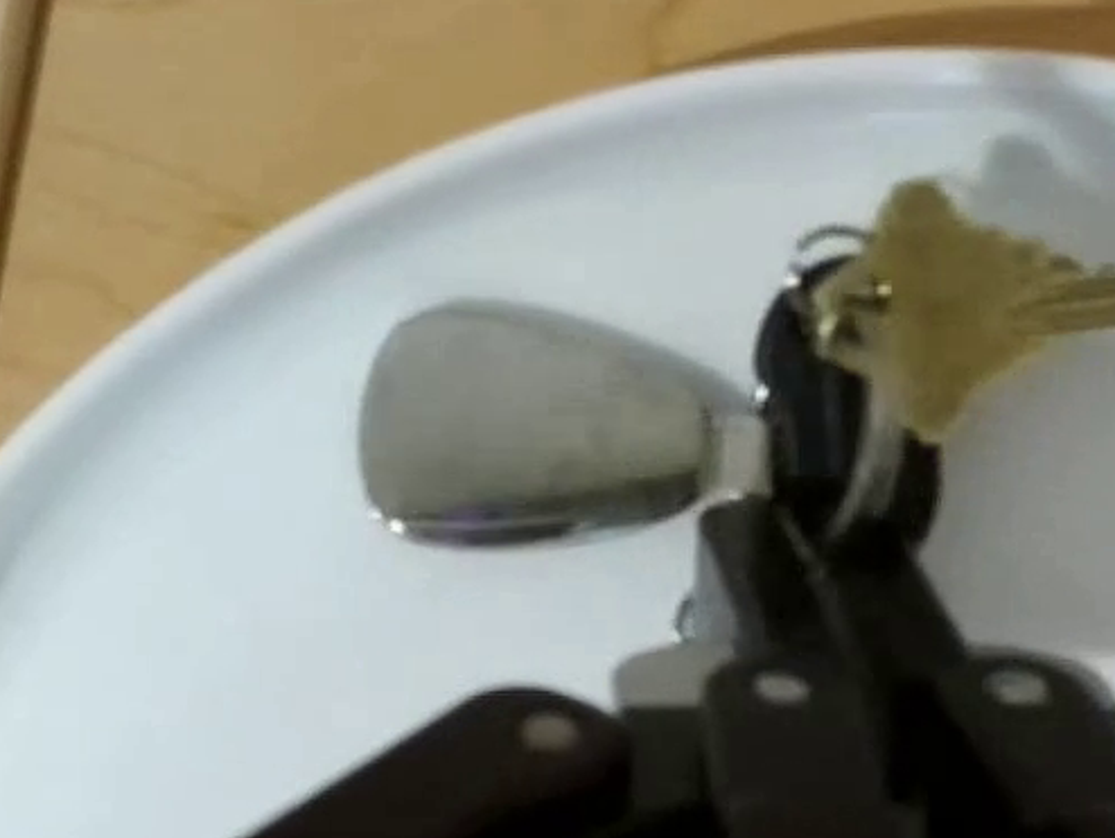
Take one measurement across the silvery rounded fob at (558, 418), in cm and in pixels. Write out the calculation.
True size ≈ 2.4 cm
Opposite edges: (558, 312), (558, 538)
Size in pixels = 538 - 312 = 226 px
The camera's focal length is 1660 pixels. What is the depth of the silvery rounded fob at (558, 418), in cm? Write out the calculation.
Depth = focal length × true size / size in pixels = 1660 × 2.4 / 226 = 17.6 cm
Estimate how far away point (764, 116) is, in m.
0.17
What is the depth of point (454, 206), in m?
0.17
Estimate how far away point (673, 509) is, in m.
0.18
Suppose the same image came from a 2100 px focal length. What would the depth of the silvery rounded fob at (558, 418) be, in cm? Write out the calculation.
Depth = focal length × true size / size in pixels = 2100 × 2.4 / 226 = 22.3 cm
